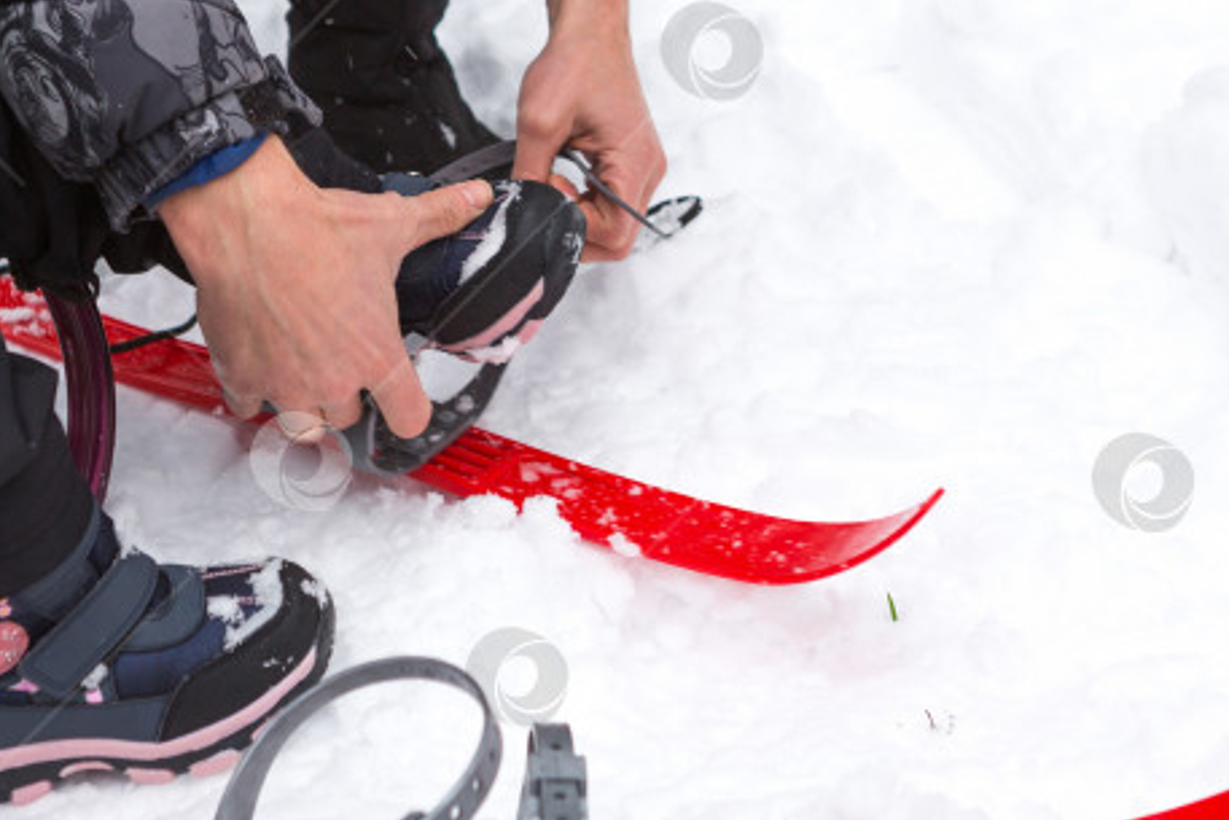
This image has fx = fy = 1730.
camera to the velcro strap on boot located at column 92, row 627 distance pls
around 69.8 cm

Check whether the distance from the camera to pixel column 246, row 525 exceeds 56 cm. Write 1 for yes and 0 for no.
1

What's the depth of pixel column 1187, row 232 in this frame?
around 96.6 cm

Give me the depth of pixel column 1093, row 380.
around 89.2 cm

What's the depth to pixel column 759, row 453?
around 87.4 cm

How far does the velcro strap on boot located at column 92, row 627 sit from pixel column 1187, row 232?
around 64.0 cm

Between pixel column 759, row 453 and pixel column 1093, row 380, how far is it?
around 18.0 cm

